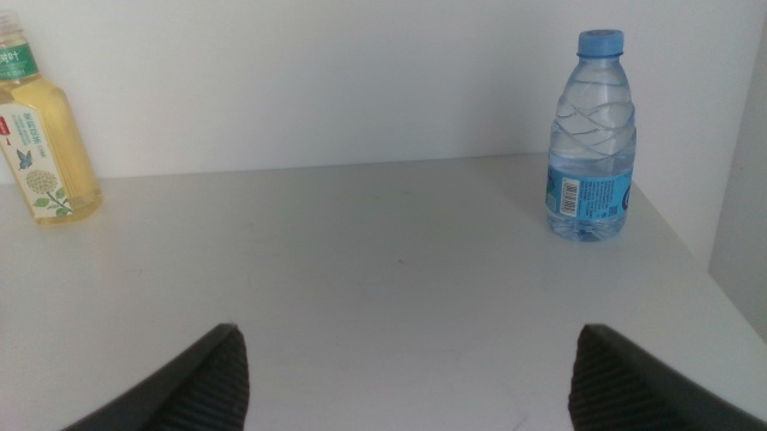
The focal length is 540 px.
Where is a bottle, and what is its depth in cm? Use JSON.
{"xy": [592, 147], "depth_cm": 40.8}
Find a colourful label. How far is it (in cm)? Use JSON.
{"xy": [587, 198], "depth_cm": 42.0}
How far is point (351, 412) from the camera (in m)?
0.312
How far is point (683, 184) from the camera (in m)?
0.650
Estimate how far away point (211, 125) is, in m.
0.632
